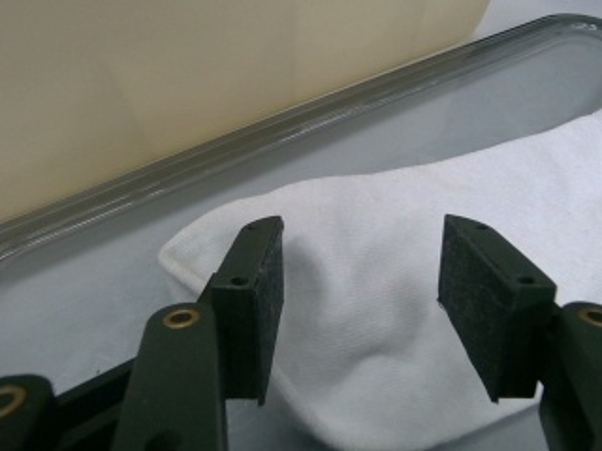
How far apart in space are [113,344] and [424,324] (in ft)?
0.288

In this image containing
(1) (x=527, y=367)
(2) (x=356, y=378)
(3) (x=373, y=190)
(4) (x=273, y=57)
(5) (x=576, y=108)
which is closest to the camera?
(1) (x=527, y=367)

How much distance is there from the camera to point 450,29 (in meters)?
0.173

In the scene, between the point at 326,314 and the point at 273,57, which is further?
the point at 273,57

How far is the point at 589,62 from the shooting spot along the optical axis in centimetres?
18.1

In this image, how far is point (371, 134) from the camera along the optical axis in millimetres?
160

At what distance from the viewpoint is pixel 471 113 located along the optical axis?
166 mm

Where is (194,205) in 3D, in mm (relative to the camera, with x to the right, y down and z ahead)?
(-37, -7, 144)

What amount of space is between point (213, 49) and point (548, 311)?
0.111 metres

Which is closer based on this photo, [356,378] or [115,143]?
[356,378]

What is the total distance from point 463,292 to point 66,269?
0.119 m

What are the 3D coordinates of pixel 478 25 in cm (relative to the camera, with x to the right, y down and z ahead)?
(8.8, -9.9, 19.7)

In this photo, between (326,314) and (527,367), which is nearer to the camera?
(527,367)

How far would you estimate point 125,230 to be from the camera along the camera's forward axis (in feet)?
0.457

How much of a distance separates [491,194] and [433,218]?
2.7 cm

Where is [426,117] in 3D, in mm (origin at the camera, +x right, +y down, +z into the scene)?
(51, -44, 164)

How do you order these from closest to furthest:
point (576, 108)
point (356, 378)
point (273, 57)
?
point (356, 378), point (273, 57), point (576, 108)

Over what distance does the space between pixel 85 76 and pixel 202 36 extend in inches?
1.30

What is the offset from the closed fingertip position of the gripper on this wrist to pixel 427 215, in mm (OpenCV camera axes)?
(22, -10, 3)

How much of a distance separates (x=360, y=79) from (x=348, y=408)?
0.422ft

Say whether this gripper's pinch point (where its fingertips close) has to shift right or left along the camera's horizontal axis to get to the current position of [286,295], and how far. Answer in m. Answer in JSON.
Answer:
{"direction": "left", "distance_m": 0.018}

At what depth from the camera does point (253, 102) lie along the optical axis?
0.148 metres

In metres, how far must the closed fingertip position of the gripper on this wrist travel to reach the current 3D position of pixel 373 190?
0.018

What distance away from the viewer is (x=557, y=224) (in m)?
0.122

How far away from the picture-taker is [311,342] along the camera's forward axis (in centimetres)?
9.4

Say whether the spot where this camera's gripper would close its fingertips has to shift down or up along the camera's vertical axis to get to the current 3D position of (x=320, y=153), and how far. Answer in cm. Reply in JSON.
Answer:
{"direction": "up", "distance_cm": 3.5}

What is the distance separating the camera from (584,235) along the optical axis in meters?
0.119
